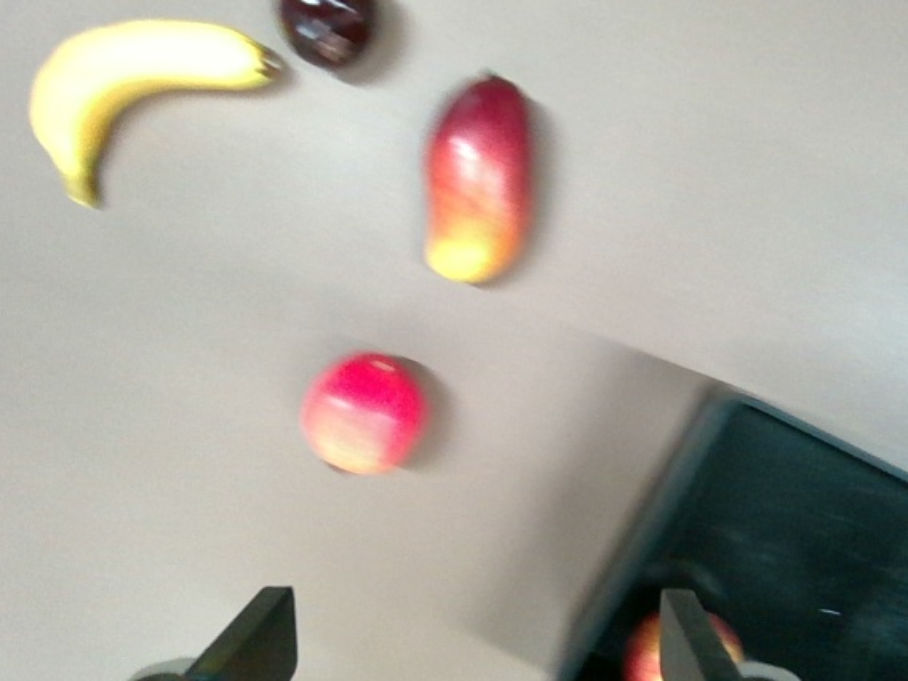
Q: To widen the gap between the banana and the apple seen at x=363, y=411 by nudging only the apple, which side of the apple do you touch, left or right, in the camera's view?
A: left
Q: Nudge the banana a little rightward in the picture: are the dark fruit seen at x=328, y=29 and the banana then closer together or further apart?
A: closer together
Q: Viewing this photo on a small screen that starts at the top and scrolls down, which of the apple or the dark fruit seen at x=328, y=29 comes into view last?
A: the apple
